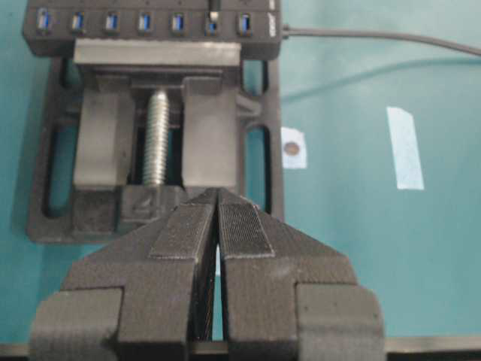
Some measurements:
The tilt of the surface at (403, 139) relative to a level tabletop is 0°.
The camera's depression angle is 69°.
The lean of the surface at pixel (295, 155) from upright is 89°.
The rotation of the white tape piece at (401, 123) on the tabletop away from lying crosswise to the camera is 89°.
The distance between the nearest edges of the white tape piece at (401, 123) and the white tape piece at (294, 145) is 5.9 cm.
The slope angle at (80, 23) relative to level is 2°.
